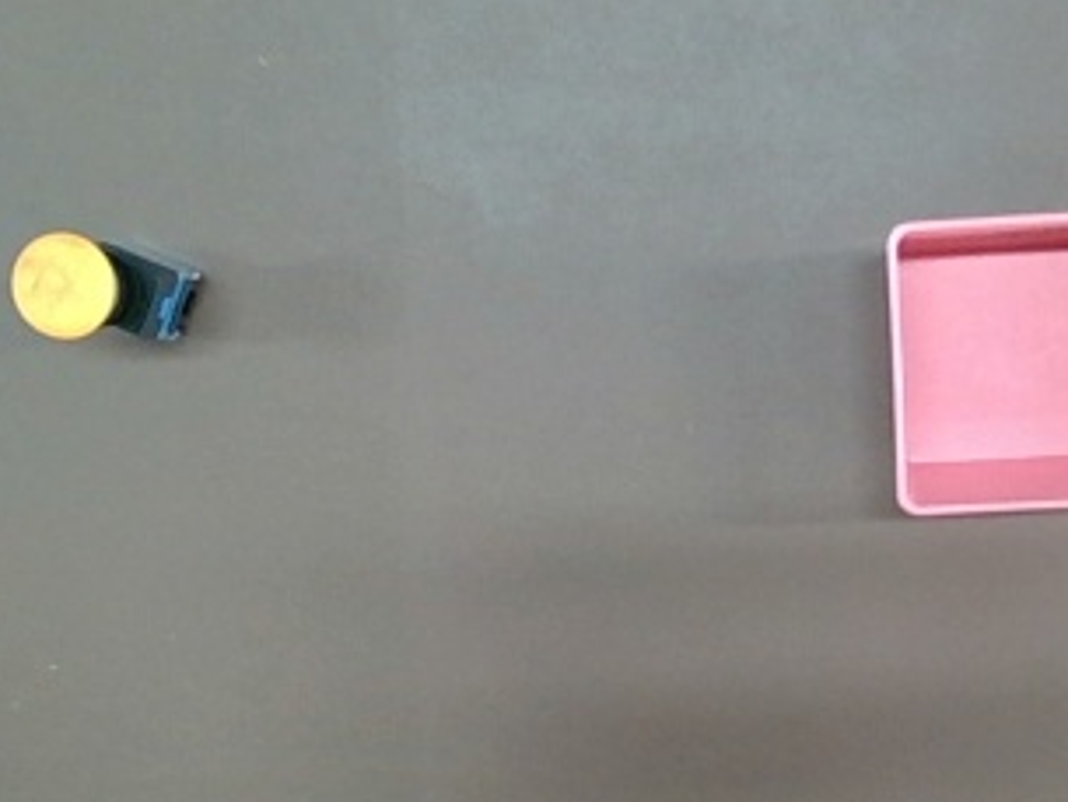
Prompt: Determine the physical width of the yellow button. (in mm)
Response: I'd put it at 38 millimeters.

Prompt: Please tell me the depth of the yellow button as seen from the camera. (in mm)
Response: Estimated at 497 millimeters.

